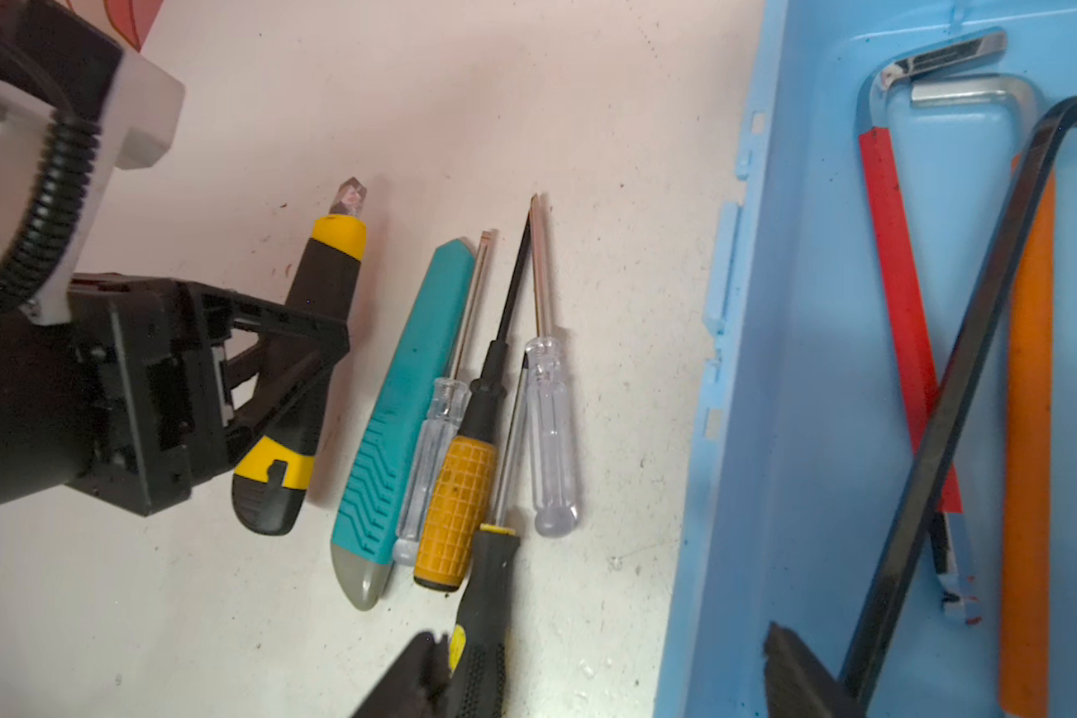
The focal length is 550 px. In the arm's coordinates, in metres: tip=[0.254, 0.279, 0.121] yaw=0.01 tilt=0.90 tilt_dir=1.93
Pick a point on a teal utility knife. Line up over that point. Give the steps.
Teal utility knife: pixel (378, 478)
Going straight down, the gripper lands at: (655, 635)
Gap right in the image ~ -0.141 m
Gap up in the image ~ 0.048 m
Image right, in the arm's axes = (cos(yaw), sin(yaw)) = (cos(0.01), sin(0.01)) = (1.000, 0.010)
Image up, in the arm's axes = (-sin(yaw), cos(yaw)) = (-0.010, 1.000)
Move = gap right * image right + gap up * image up = -0.141 * (1.000, 0.010) + 0.048 * (-0.010, 1.000) = (-0.141, 0.047) m
Target = tip + move = (0.254, 0.279) + (-0.141, 0.047) = (0.113, 0.326) m
Distance to move = sqrt((-0.141)**2 + 0.047**2) = 0.149 m
Lined up before the move (within 0.02 m)? 0.149 >= 0.02, so no
